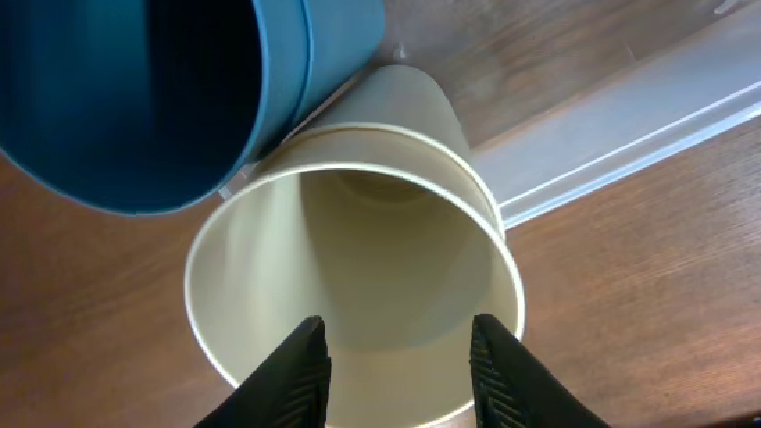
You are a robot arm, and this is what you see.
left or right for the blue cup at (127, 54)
Left
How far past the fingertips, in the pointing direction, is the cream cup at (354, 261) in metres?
About 0.093m
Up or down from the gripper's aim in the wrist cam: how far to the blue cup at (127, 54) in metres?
0.043m up
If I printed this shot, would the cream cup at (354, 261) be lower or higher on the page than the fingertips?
Higher
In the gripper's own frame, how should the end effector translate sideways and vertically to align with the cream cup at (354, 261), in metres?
0.021m left / 0.049m down
